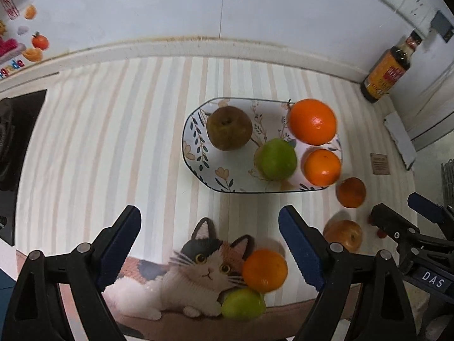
Which way, left or right, should the orange at (312, 121) be dragged across the image to reach the patterned plate at (225, 171)?
a) right b) left
b) left
Is the 10 centimeters opening of the gripper wide enough for the brownish fruit at (229, 127)?
a) Yes b) No
a) Yes
With respect to the patterned plate at (225, 171), where is the green fruit at (245, 303) in depth from the camera: closer or farther?
a) closer b) farther
a) closer
Down or up in the picture: which way must the green fruit at (245, 303) go to end up at the patterned plate at (225, 171)?
a) up b) down
a) up
To reach the orange at (312, 121), does the brownish fruit at (229, 127) need to go left or right, judging by the image?
a) left b) right
b) right
On the screen, to get to the orange at (312, 121), which vertical direction does the green fruit at (245, 303) need to take?
a) up b) down
a) up
To land on the green fruit at (245, 303), should the brownish fruit at (229, 127) move up or down on screen?
a) down b) up
a) down
